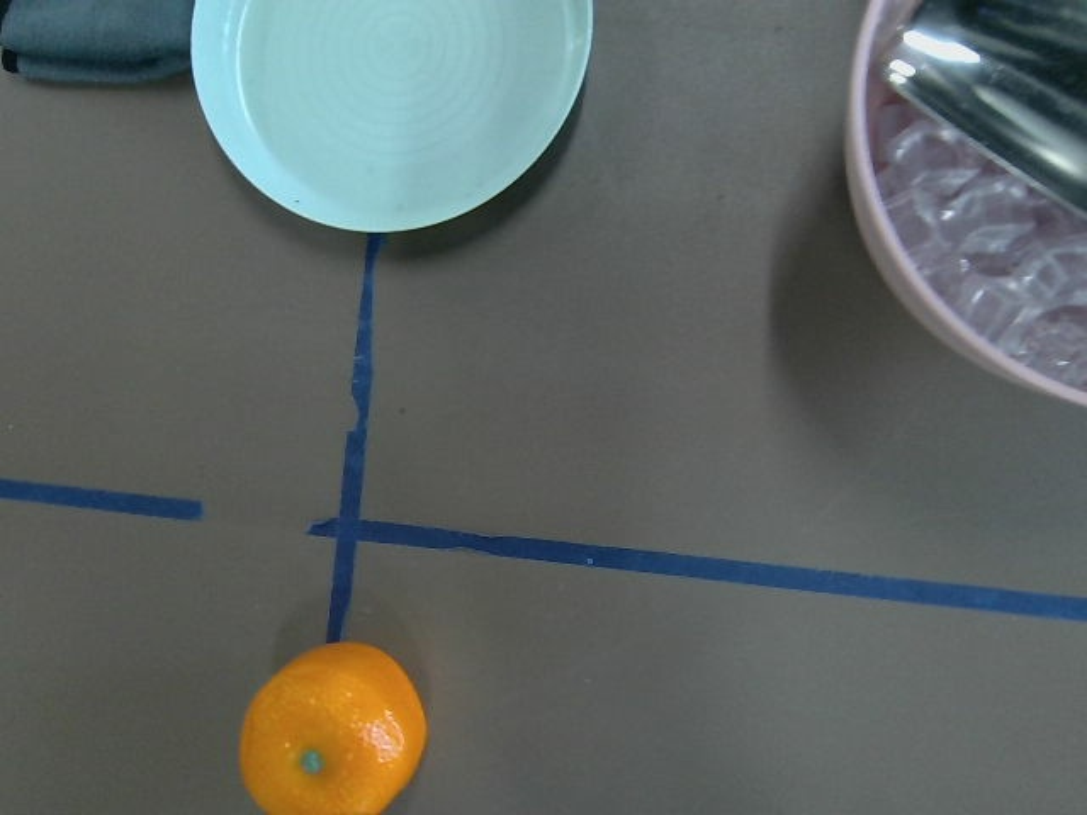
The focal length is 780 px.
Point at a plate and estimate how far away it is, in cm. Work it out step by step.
Pixel: (371, 114)
Edges: (206, 116), (566, 116)
Size in pixels = 566 − 206 = 360 px
Physical size ≈ 16.7 cm
Distance from the camera = focal length × physical size / size in pixels = 780 × 16.7 / 360 = 36.2 cm
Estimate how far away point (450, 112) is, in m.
0.36
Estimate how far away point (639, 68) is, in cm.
35.6
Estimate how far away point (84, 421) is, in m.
0.38
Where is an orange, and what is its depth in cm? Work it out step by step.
Pixel: (333, 730)
Edges: (243, 728), (425, 728)
Size in pixels = 425 − 243 = 182 px
Physical size ≈ 7.4 cm
Distance from the camera = focal length × physical size / size in pixels = 780 × 7.4 / 182 = 31.7 cm
